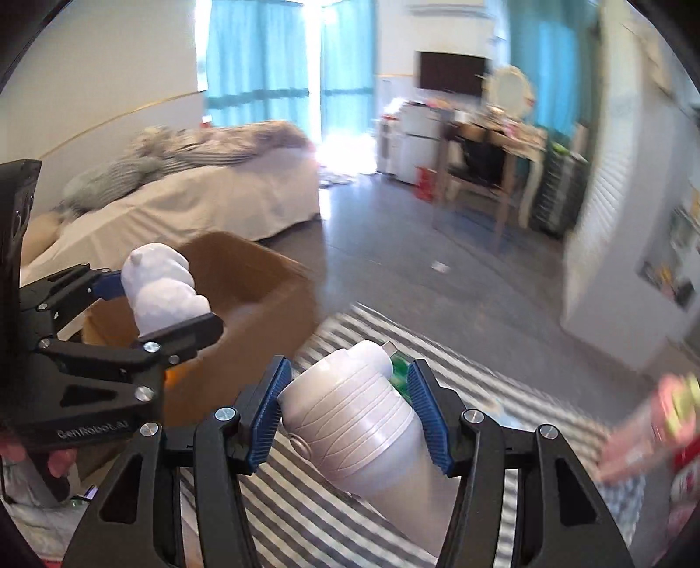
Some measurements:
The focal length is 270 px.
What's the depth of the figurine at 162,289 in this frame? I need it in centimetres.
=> 13.5
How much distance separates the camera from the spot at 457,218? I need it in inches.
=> 74.8
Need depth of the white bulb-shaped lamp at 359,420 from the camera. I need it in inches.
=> 3.3
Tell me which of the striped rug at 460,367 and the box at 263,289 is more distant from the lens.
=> box
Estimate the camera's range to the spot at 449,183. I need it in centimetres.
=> 223.7
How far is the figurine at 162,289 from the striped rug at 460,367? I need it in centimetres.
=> 33.7
